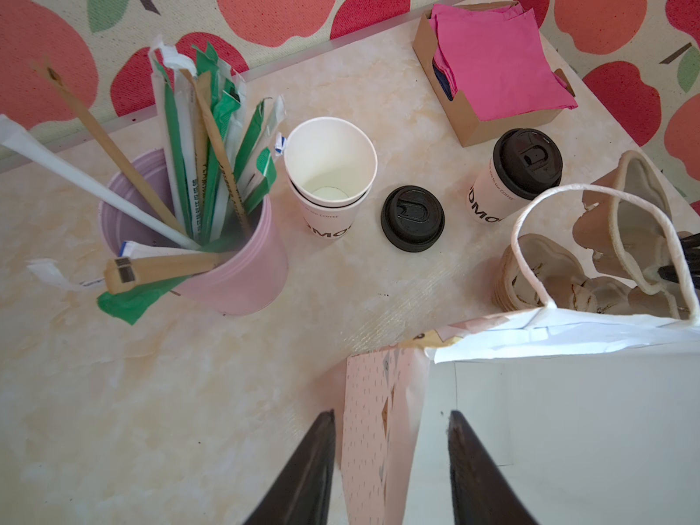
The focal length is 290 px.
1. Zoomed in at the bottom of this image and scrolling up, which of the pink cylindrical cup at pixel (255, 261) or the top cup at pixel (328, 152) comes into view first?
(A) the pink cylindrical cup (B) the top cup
A
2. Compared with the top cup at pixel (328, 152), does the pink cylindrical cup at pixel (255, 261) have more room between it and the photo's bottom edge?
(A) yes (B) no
B
